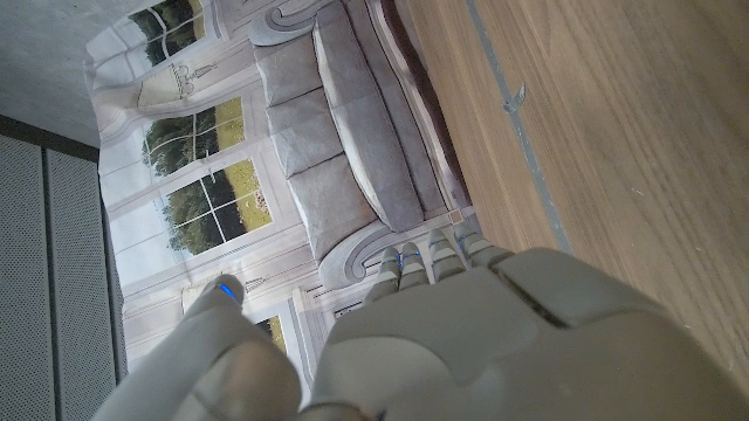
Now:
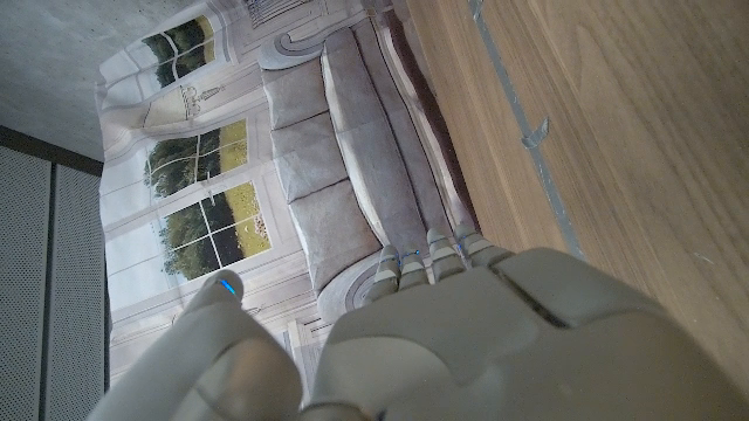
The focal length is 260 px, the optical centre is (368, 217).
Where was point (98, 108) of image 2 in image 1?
[89, 88]
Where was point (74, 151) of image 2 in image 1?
[62, 135]
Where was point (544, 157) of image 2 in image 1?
[522, 120]
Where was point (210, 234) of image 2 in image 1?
[212, 210]
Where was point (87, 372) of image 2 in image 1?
[96, 351]
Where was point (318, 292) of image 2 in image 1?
[319, 262]
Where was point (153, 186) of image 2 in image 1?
[153, 165]
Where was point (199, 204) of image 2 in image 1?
[200, 181]
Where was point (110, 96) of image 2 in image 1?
[100, 76]
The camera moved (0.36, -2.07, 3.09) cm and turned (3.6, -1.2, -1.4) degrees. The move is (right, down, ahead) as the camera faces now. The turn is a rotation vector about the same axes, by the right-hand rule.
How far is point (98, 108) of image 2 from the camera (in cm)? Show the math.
Match in image 1: (89, 88)
Lens distortion: small, but non-square pixels can throw off triangulation
Depth by eye ≈ 73.9 cm
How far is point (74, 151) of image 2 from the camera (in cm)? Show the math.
Match in image 1: (62, 135)
Lens distortion: small
With the camera's turn undone = (62, 135) rotated by (-3.6, 1.2, 1.4) degrees = (82, 147)
Disparity in x = 82 - 74 = 8 px, too small to triangulate
Depth by eye ≈ 119.1 cm
